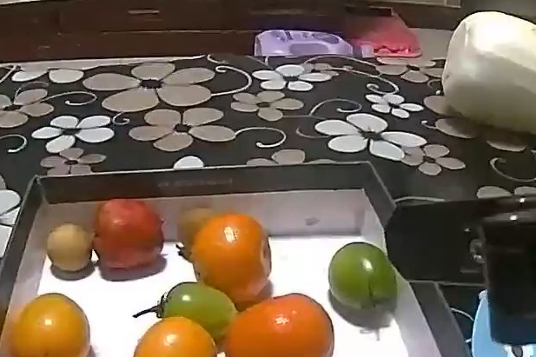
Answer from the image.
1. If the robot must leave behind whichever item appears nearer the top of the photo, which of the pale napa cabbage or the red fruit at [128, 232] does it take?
the red fruit
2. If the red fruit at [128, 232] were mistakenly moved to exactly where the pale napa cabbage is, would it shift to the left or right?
right
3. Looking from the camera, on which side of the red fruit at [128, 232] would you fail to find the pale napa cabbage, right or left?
left
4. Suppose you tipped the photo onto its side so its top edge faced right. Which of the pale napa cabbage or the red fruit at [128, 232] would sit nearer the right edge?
the pale napa cabbage
